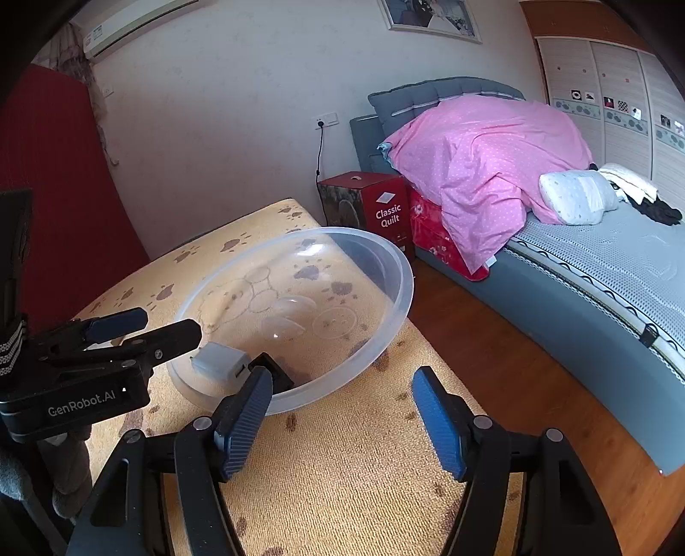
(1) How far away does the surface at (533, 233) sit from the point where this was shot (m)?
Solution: 0.791 meters.
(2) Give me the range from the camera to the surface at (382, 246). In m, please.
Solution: 0.238 meters.
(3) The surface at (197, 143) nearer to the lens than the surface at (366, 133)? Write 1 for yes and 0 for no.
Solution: 1
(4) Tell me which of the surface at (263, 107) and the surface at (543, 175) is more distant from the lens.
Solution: The surface at (263, 107).
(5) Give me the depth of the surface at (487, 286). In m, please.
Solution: 1.037 meters.
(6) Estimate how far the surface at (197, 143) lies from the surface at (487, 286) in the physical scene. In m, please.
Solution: 1.735 meters.
